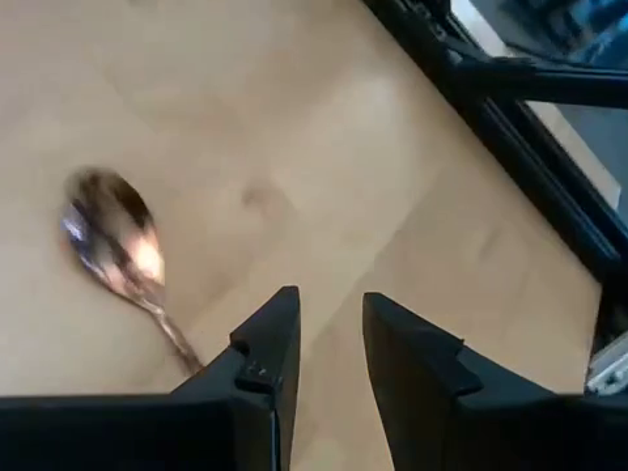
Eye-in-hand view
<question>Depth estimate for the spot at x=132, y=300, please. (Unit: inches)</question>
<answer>6.7</answer>
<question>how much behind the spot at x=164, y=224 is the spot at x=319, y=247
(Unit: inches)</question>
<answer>1.7</answer>
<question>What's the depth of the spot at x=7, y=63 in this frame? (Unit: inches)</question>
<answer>7.0</answer>
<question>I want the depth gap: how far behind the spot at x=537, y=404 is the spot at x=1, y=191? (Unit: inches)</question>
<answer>4.5</answer>
